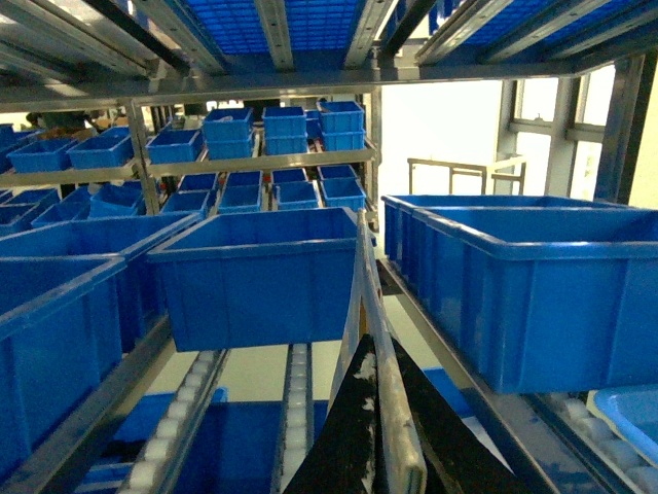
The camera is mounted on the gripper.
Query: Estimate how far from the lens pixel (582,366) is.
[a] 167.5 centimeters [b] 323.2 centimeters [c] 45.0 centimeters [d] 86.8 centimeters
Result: c
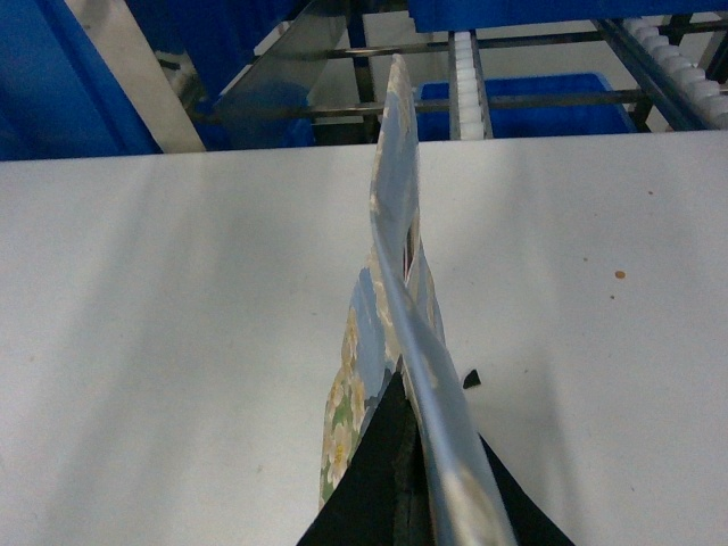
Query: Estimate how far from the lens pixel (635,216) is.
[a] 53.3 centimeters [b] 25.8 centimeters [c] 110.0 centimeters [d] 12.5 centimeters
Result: b
